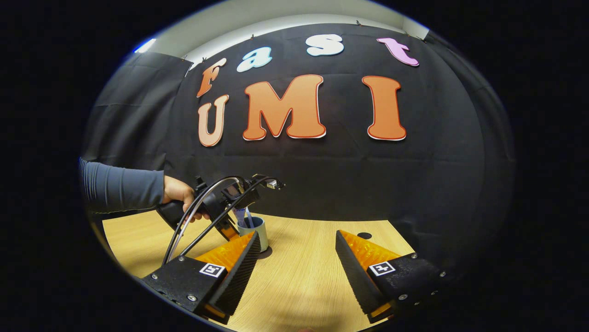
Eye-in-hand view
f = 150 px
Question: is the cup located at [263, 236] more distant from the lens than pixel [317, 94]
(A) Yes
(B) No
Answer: B

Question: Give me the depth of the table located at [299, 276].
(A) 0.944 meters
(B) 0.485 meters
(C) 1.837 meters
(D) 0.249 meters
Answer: D

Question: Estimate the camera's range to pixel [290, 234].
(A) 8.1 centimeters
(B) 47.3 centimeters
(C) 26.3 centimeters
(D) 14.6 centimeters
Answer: B

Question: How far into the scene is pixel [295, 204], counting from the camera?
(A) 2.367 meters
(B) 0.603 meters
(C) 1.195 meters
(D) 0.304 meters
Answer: B

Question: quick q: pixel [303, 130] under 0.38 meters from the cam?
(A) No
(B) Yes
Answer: A

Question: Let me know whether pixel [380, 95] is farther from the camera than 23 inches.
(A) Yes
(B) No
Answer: B

